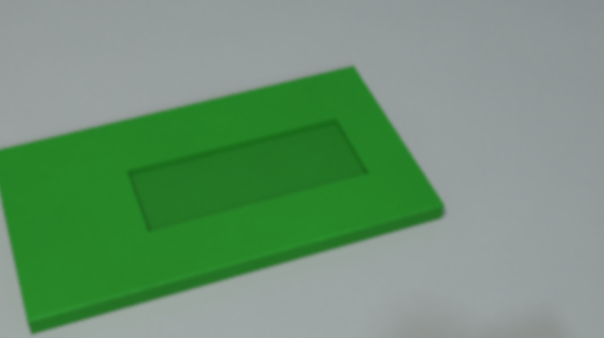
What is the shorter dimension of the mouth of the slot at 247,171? approximately 0.03 m
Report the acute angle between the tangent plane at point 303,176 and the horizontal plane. approximately 1 degree
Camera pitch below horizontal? approximately 47 degrees
